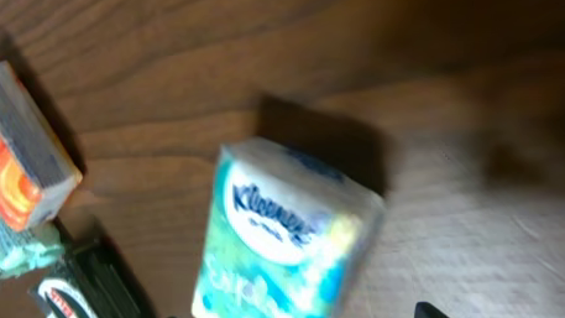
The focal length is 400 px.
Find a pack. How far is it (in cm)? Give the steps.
Position in the image: (286, 274)
Edges: (208, 227), (345, 294)
Size in the image = √((345 − 208)² + (294 − 227)²) = 153 px
Actual size ≈ 5.0 cm
Distance = focal length × actual size ÷ size in the image = 400 × 5.0 ÷ 153 = 13.1 cm
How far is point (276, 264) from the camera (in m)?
0.121
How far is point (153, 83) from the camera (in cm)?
16.5
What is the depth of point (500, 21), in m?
0.100
